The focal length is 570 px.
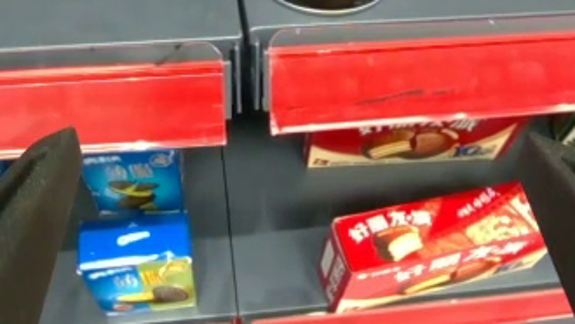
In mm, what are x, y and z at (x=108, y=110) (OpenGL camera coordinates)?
(-77, 22, -243)

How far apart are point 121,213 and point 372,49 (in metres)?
0.440

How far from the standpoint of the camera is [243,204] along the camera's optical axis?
0.657 m

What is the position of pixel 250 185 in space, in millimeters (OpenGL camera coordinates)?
(-45, -28, -670)

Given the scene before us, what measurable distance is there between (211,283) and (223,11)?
0.411 meters

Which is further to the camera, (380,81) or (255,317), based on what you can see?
(255,317)

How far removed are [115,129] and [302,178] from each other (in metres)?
0.442

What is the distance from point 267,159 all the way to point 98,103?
1.488 ft

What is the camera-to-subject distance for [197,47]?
0.240 m

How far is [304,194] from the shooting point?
0.668 m

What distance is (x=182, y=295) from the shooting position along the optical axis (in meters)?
0.555

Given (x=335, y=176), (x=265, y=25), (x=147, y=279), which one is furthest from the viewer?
(x=335, y=176)

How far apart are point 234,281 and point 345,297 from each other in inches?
5.02

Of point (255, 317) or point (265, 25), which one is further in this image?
point (255, 317)

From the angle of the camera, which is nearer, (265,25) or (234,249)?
(265,25)

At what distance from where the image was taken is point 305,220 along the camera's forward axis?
0.651m

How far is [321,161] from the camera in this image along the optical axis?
2.224ft

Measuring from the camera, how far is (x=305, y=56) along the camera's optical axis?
0.242 m

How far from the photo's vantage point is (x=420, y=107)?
26.4 cm

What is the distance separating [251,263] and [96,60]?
416mm

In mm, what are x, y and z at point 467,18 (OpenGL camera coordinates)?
(79, 63, -252)

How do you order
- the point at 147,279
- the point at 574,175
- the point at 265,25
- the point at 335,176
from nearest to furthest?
the point at 574,175, the point at 265,25, the point at 147,279, the point at 335,176

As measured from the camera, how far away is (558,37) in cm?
25.6
